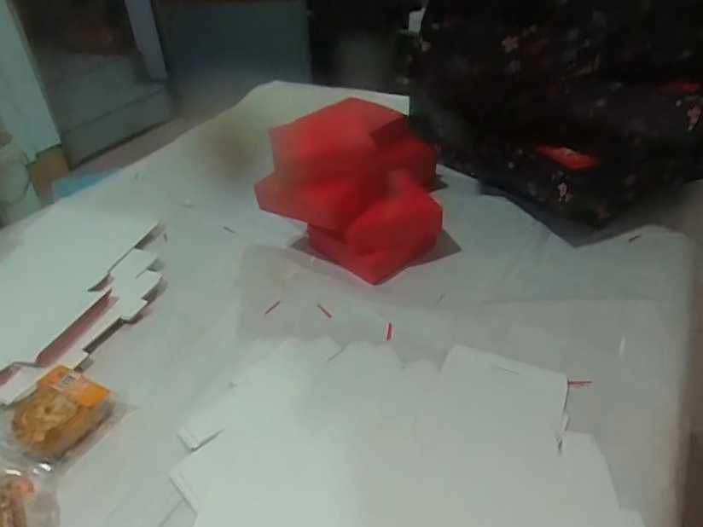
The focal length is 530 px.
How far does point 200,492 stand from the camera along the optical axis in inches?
18.17

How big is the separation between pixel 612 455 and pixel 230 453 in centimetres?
34.1

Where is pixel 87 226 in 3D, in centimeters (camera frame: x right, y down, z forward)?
(-40.0, -5.6, 80.8)

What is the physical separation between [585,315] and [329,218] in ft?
1.035

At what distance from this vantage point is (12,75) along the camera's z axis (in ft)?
6.059

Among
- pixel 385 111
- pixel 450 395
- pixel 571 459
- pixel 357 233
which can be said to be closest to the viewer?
pixel 571 459

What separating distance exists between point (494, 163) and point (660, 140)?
20.2 centimetres

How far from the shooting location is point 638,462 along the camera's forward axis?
45.8cm

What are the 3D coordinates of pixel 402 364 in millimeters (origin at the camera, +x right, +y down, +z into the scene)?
(55, 109, 574)

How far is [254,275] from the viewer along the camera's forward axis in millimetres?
694

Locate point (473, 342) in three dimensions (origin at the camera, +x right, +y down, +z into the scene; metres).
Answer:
(0.138, 0.089, 0.601)

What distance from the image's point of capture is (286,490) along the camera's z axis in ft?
1.505

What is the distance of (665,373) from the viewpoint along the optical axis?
54.0 cm

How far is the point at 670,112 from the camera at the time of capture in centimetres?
61.8

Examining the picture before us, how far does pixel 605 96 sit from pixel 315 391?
0.466 m

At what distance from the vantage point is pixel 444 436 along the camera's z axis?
505mm

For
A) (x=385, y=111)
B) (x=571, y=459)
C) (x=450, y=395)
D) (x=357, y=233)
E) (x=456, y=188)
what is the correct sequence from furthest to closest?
(x=456, y=188)
(x=385, y=111)
(x=357, y=233)
(x=450, y=395)
(x=571, y=459)

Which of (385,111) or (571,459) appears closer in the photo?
(571,459)

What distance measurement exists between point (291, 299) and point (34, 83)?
1750 mm

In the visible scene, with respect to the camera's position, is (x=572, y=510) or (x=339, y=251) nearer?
(x=572, y=510)

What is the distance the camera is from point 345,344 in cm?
60.2

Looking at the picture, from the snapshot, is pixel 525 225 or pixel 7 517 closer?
pixel 7 517

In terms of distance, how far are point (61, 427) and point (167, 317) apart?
18.9 cm
